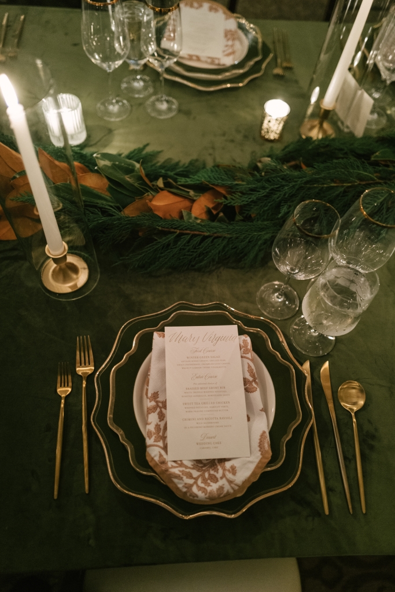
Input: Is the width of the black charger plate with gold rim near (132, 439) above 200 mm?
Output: Yes
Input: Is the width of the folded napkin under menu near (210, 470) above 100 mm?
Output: Yes
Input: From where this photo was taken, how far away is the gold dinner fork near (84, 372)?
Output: Roughly 81.8 cm
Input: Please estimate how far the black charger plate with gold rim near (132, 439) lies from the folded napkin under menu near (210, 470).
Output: Roughly 11.0 cm
